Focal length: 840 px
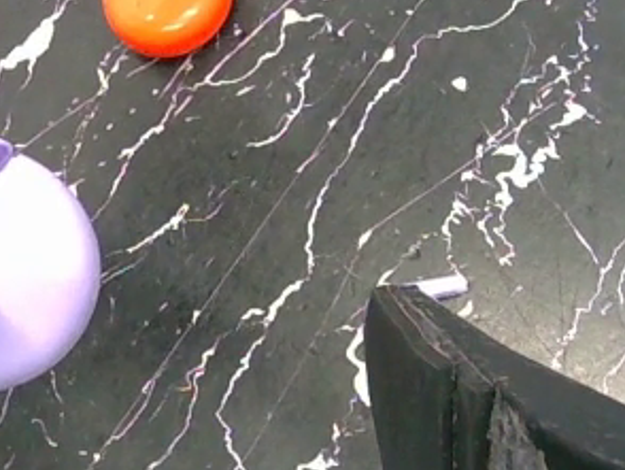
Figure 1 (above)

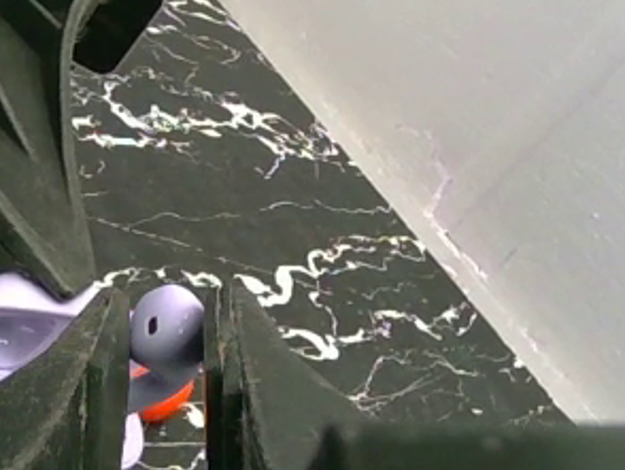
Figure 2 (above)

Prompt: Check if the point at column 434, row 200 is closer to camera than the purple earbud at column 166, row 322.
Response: no

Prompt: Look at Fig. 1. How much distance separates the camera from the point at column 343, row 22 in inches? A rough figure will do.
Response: 12 in or so.

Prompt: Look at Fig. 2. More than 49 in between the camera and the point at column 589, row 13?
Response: no

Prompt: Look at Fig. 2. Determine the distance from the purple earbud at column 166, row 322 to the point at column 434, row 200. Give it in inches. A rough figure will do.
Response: Approximately 21 in.

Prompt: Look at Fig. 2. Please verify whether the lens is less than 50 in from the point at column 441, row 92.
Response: yes

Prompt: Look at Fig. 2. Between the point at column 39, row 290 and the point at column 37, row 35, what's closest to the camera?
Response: I'd say the point at column 39, row 290.

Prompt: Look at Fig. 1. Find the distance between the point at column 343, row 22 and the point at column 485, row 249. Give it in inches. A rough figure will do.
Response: Looks like 4 in.

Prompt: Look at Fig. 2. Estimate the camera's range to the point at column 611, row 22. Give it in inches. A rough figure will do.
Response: The point at column 611, row 22 sits about 23 in away.

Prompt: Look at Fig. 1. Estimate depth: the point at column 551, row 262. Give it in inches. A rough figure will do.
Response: That's 11 in.

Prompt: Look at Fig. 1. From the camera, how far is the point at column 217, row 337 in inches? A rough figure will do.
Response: 11 in or so.

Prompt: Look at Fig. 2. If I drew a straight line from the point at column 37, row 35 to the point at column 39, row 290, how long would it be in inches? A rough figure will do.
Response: I get 3 in.

